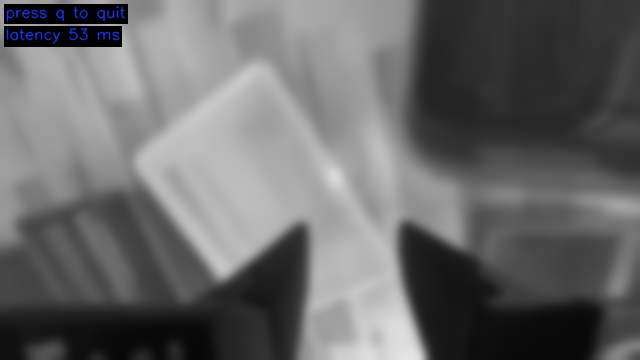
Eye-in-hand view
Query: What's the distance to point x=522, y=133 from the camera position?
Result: About 0.219 meters.
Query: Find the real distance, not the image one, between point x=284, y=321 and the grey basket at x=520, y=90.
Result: About 0.219 meters.
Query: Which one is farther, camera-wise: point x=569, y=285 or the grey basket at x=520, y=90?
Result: Point x=569, y=285.
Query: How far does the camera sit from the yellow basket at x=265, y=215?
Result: About 0.269 meters.
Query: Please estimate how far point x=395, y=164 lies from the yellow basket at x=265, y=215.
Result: About 0.113 meters.
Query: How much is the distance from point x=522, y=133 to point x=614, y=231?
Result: About 0.093 meters.
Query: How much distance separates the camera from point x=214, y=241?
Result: About 0.229 meters.
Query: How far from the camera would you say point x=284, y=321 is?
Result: About 0.067 meters.
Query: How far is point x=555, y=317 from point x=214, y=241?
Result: About 0.217 meters.
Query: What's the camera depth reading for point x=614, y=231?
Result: About 0.220 meters.
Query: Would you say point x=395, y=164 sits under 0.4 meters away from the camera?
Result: Yes.
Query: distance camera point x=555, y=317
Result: About 0.044 meters.
